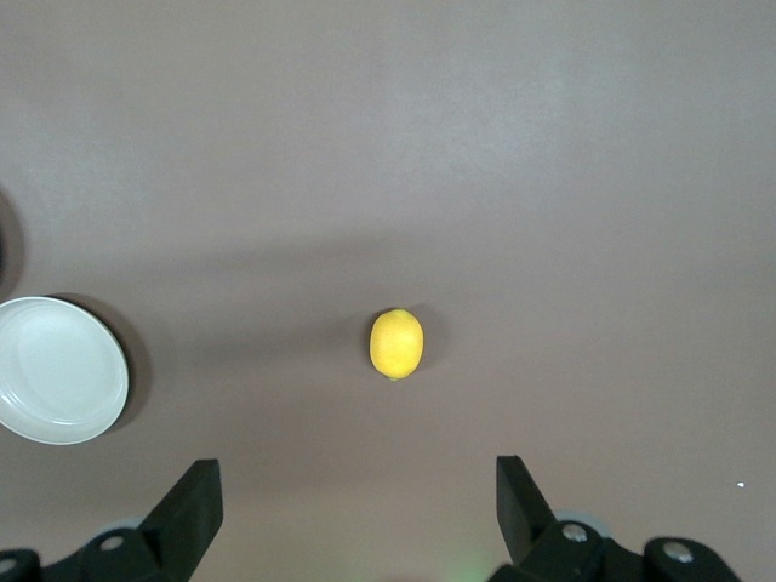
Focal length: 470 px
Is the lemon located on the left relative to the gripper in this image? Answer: No
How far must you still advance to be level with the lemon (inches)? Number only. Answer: 14.7
